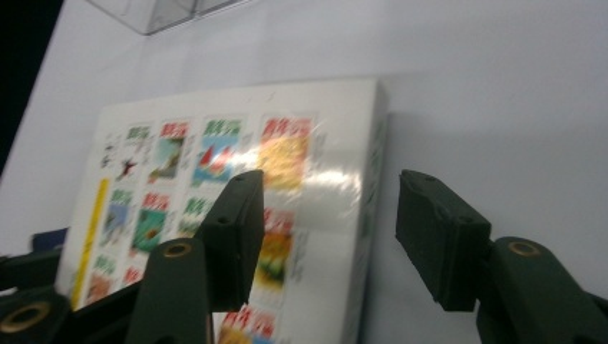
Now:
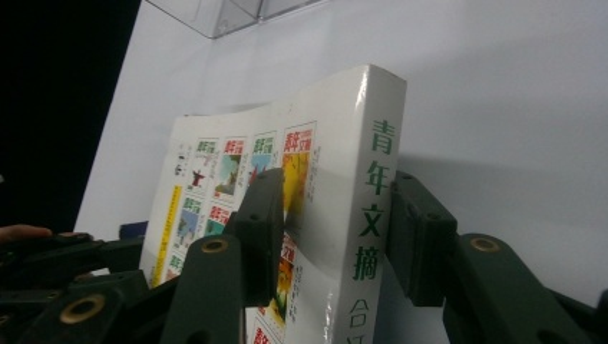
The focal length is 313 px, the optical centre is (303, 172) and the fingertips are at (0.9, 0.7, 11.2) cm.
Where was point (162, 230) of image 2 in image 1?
[86, 230]
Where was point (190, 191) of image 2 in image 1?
[118, 182]
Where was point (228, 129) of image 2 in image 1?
[166, 112]
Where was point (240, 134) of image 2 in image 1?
[182, 115]
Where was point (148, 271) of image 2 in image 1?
[67, 280]
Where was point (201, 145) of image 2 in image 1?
[132, 132]
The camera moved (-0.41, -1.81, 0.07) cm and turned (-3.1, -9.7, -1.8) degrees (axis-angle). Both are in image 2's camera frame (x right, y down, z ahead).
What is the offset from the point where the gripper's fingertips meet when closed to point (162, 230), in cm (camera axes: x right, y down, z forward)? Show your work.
Same point in image 1: (86, 230)
Lens distortion: small
With the camera's turn undone = (86, 230) rotated by (3.1, 9.7, 1.8) degrees = (157, 203)
Parallax in y = 203 - 230 = -27 px
Pixels from centre = 203 - 172 = 31 px
Depth = (focal length × move down - pixels from centre × move ahead) / parallax = (313 × (-1.81) - 31 × 0.07) / (-27) = (-566.53 - 2.17) / (-27) = -568.7 / (-27) = 21.1 cm
Right of the camera = (x - centre x) × depth / focal length = (162 - 303) × 21.1 / 313 = -9.5 cm
Down from the camera = (y - centre y) × depth / focal length = (230 - 172) × 21.1 / 313 = 3.9 cm
Offset = (right, down, depth) - fingertips = (-9.5, 3.9, 21.1) - (0.9, 0.7, 11.2) = (-10.4, 3.2, 9.9) cm
If I closed now, would that point be between the fingertips? no
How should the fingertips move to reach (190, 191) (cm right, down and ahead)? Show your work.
Same point in image 1: (118, 182)
Lens distortion: small
With the camera's turn undone = (118, 182) rotated by (3.1, 9.7, 1.8) degrees = (184, 160)
Parallax in y = 160 - 191 = -31 px
Pixels from centre = 160 - 172 = -12 px
Depth = (focal length × move down - pixels from centre × move ahead) / parallax = (313 × (-1.81) - (-12) × 0.07) / (-31) = (-566.53 - (-0.84)) / (-31) = -565.69 / (-31) = 18.2 cm
Right of the camera = (x - centre x) × depth / focal length = (190 - 303) × 18.2 / 313 = -6.6 cm
Down from the camera = (y - centre y) × depth / focal length = (191 - 172) × 18.2 / 313 = 1.1 cm
Offset = (right, down, depth) - fingertips = (-6.6, 1.1, 18.2) - (0.9, 0.7, 11.2) = (-7.5, 0.4, 7.0) cm
If I closed now, would that point be between the fingertips? no
